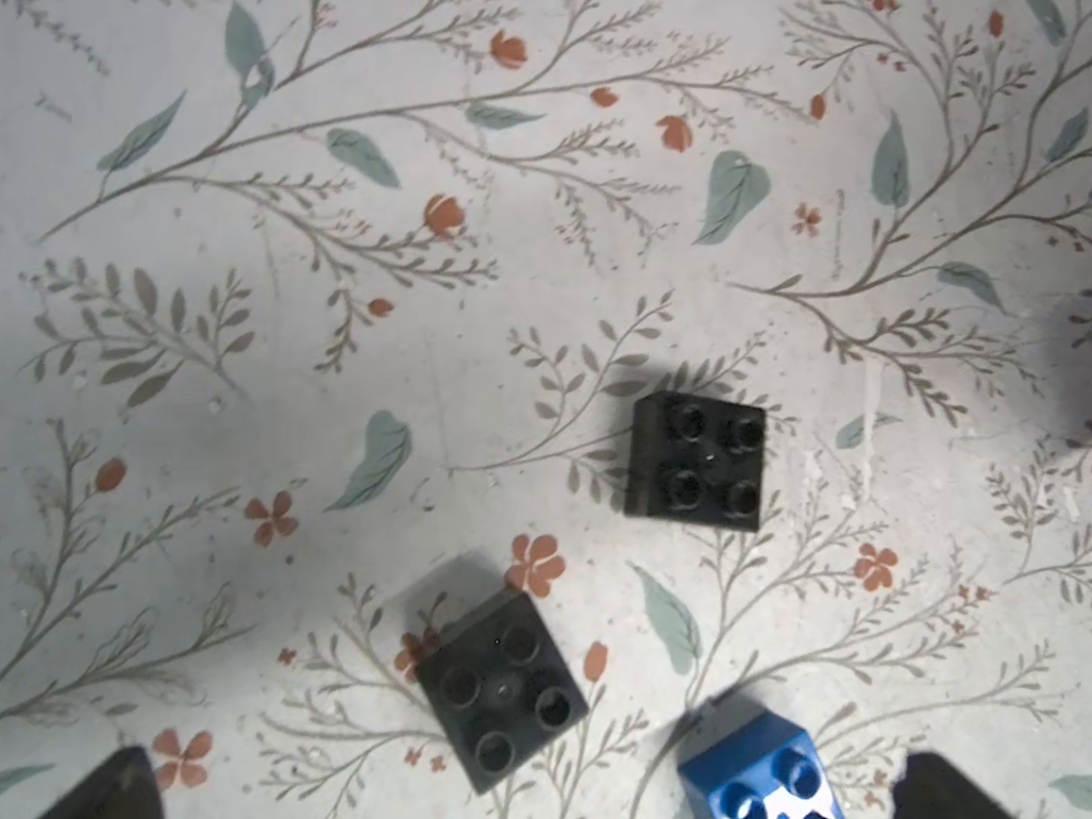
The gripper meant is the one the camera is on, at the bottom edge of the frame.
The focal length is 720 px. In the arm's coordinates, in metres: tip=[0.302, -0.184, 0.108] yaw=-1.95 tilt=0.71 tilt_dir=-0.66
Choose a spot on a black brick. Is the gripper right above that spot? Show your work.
Black brick: at (497, 705)
Where the gripper would land: (476, 687)
Gap right in the image ≈ 0.005 m
Gap up in the image ≈ -0.004 m
Image right, in the arm's axes = (cos(yaw), sin(yaw)) = (cos(-1.95), sin(-1.95)) = (-0.370, -0.929)
Image up, in the arm's axes = (-sin(yaw), cos(yaw)) = (0.929, -0.370)
Move = gap right × image right + gap up × image up = 0.005 × (-0.370, -0.929) + (-0.004) × (0.929, -0.370) = (-0.006, -0.003) m
New position = tip + move = (0.302, -0.184) + (-0.006, -0.003) = (0.296, -0.187) m
Length of the move = √((-0.006)² + (-0.003)²) = 0.007 m
Lined up (within 0.02 m)? 0.007 < 0.02, so yes
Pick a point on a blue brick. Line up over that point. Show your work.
Blue brick: at (768, 812)
Where the gripper would land: (476, 687)
Gap right in the image ≈ 0.072 m
Gap up in the image ≈ -0.029 m
Image right, in the arm's axes = (cos(yaw), sin(yaw)) = (cos(-1.95), sin(-1.95)) = (-0.370, -0.929)
Image up, in the arm's axes = (-sin(yaw), cos(yaw)) = (0.929, -0.370)
Move = gap right × image right + gap up × image up = 0.072 × (-0.370, -0.929) + (-0.029) × (0.929, -0.370) = (-0.054, -0.056) m
New position = tip + move = (0.302, -0.184) + (-0.054, -0.056) = (0.248, -0.240) m
Length of the move = √((-0.054)² + (-0.056)²) = 0.078 m
Lined up before the move (within 0.02 m)? 0.078 ≥ 0.02, so no
